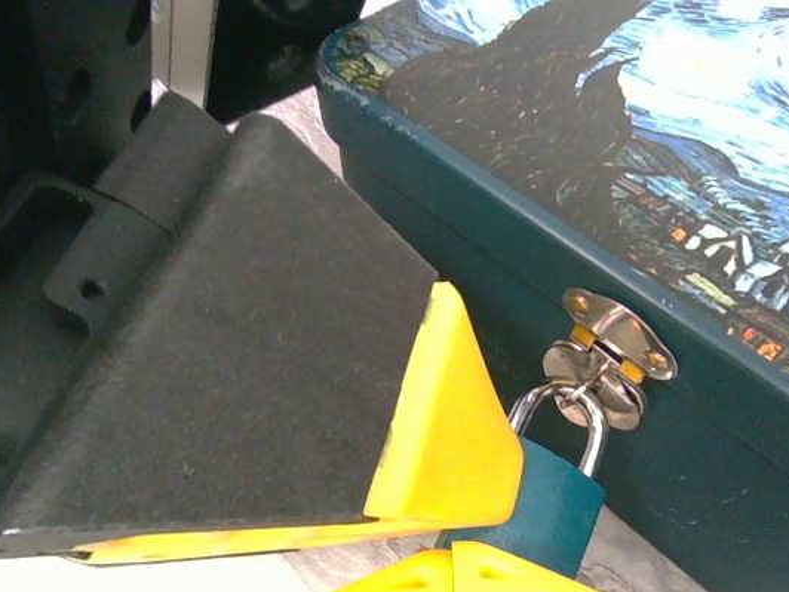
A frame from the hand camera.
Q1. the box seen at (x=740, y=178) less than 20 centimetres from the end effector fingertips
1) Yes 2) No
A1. 1)

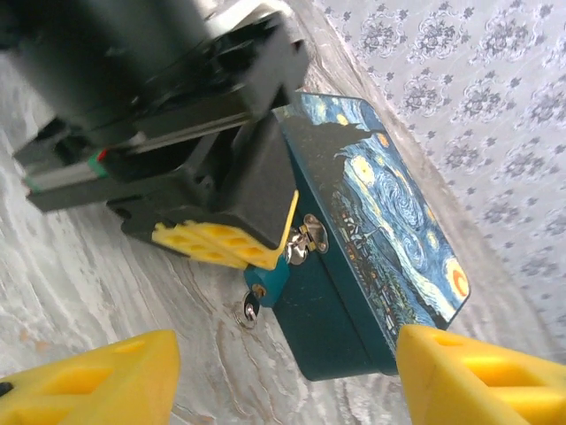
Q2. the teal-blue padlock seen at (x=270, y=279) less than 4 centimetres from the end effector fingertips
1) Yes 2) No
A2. 2)

